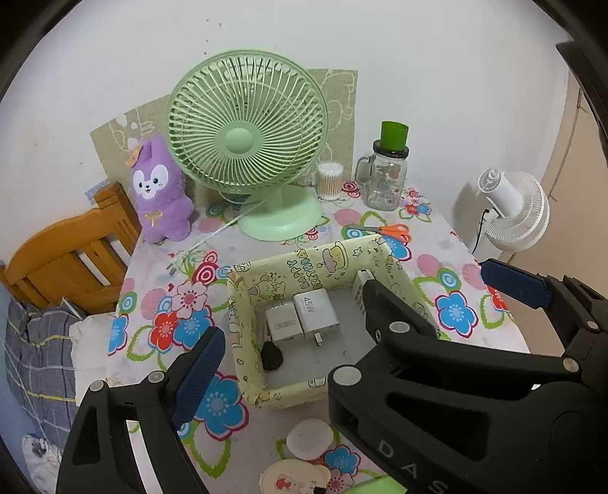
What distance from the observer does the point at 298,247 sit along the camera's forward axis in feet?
1.340

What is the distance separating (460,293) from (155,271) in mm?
557

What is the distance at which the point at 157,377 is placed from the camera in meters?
0.069

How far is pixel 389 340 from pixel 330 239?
1.176 feet

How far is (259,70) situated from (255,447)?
0.422m

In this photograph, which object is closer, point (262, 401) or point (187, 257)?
point (262, 401)

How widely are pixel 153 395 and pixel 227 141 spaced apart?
0.261 meters

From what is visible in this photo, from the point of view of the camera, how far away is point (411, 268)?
37.1 cm

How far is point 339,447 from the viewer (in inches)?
8.17

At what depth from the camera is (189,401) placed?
0.072m

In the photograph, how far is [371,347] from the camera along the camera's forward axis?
281mm

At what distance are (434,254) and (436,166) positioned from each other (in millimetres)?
365

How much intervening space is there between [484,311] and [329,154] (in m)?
0.459

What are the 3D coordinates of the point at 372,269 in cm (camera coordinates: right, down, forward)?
(8.9, 0.6, 30.9)

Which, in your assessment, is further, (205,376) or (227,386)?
(227,386)

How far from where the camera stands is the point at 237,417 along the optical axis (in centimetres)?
23.3

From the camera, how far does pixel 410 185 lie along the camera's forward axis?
54.6 centimetres

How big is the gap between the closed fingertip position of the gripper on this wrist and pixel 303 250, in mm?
151

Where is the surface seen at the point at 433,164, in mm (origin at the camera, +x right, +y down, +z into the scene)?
(375, -298, 570)

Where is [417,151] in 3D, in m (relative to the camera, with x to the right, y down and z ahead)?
(0.301, -0.311, 0.530)

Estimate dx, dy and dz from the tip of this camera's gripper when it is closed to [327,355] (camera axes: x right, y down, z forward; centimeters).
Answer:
(2.6, 7.8, 14.8)

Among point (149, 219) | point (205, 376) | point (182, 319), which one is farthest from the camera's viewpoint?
point (149, 219)

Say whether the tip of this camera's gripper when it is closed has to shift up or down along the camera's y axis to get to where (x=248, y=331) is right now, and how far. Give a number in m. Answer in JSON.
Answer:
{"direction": "down", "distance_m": 0.037}

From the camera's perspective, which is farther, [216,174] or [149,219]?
[149,219]

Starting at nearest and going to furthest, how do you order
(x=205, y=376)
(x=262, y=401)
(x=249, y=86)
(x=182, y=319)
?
(x=205, y=376) → (x=262, y=401) → (x=249, y=86) → (x=182, y=319)

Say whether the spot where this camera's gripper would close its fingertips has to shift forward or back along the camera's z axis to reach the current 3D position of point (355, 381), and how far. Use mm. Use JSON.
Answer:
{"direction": "back", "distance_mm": 74}

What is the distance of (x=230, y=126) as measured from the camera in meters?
0.220
